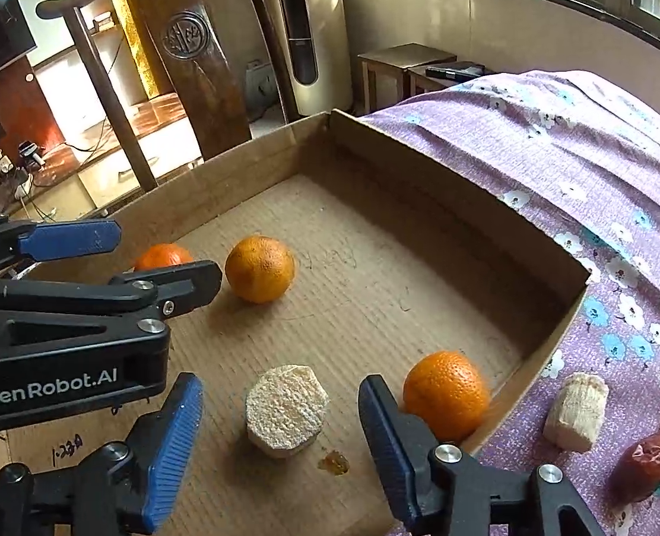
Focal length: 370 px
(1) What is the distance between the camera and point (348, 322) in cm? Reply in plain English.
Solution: The z-distance from the camera to point (348, 322) is 17.8 cm.
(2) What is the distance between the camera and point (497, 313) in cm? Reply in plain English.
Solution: The z-distance from the camera to point (497, 313) is 17.8 cm.
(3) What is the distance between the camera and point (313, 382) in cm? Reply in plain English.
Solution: The z-distance from the camera to point (313, 382) is 13.3 cm.
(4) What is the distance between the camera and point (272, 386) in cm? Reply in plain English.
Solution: The z-distance from the camera to point (272, 386) is 13.0 cm.
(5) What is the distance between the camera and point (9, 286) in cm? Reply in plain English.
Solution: The z-distance from the camera to point (9, 286) is 7.3 cm.
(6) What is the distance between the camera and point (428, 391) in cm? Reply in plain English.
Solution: The z-distance from the camera to point (428, 391) is 12.7 cm.
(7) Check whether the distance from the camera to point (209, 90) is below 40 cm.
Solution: Nope.
